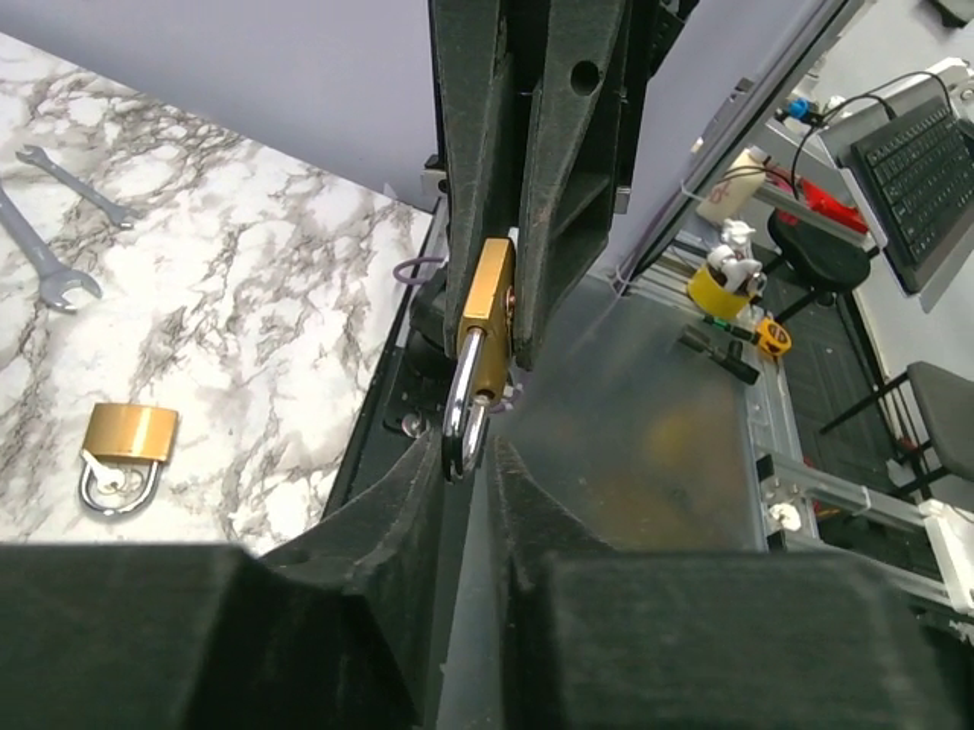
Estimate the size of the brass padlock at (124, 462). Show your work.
Real span ≈ 9.4 cm
Edge pixels: (115, 514), (135, 405)
Span in the image = √((135 − 115)² + (514 − 405)²) = 111 px
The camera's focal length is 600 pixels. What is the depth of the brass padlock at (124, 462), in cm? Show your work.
Distance from the camera = focal length × real span ÷ span in the image = 600 × 9.4 ÷ 111 = 50.8 cm
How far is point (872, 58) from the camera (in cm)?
307.9
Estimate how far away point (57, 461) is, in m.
0.49
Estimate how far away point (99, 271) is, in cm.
60.2
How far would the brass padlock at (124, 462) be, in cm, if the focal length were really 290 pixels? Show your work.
Distance from the camera = focal length × real span ÷ span in the image = 290 × 9.4 ÷ 111 = 24.6 cm
